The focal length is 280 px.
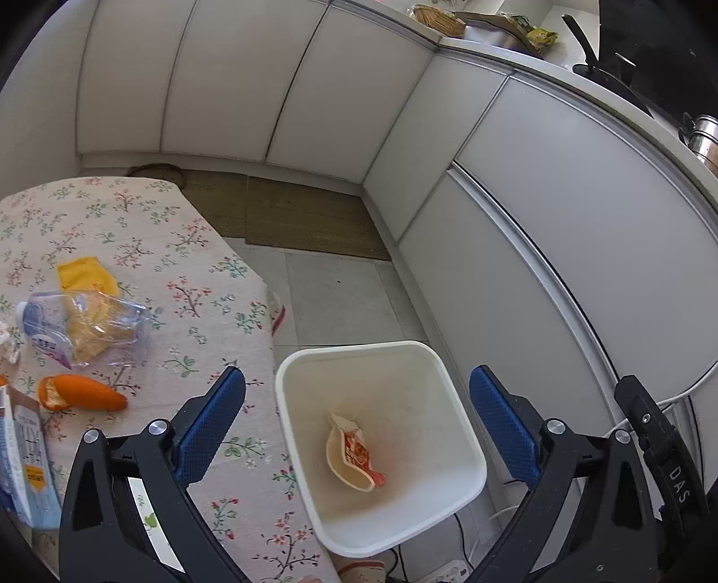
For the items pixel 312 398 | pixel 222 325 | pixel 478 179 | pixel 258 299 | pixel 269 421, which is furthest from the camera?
pixel 478 179

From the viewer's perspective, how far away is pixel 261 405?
9.07 inches

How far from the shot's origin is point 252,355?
0.261 m

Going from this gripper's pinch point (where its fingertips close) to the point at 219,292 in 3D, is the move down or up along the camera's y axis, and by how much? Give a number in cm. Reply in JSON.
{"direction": "up", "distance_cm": 3.6}

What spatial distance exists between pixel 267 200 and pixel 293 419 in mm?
730

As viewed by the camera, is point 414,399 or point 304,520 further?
point 414,399

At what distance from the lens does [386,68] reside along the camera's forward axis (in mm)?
702

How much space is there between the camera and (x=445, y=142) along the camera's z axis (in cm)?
66.9

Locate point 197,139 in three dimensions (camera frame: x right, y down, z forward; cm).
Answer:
(-54.9, -52.5, 72.1)

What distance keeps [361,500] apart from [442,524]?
0.228m

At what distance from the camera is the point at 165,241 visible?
0.299 metres

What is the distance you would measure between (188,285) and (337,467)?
0.354 m

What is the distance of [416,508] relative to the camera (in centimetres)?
28.1

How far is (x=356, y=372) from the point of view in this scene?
1.145 ft

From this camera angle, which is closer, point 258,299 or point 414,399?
point 258,299

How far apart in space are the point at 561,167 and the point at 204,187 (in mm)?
1015

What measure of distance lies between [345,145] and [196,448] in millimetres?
1046

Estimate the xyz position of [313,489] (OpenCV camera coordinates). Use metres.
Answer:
(-0.077, 0.337, 0.386)

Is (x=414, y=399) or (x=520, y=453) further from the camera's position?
(x=414, y=399)

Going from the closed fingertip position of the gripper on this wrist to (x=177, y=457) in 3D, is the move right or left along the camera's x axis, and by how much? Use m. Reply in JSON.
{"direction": "left", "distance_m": 0.052}

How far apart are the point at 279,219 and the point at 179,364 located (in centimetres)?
70.8

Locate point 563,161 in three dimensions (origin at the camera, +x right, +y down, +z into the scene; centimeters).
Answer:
(39.4, -25.4, 37.7)

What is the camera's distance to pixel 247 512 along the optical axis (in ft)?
0.526

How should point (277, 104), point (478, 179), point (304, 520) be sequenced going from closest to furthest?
point (304, 520) < point (478, 179) < point (277, 104)

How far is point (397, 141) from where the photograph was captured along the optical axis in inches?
34.29

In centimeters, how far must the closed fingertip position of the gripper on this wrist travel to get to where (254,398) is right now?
15.4

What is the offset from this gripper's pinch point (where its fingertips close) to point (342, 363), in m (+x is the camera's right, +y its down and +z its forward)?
(-0.019, 0.048, 0.191)
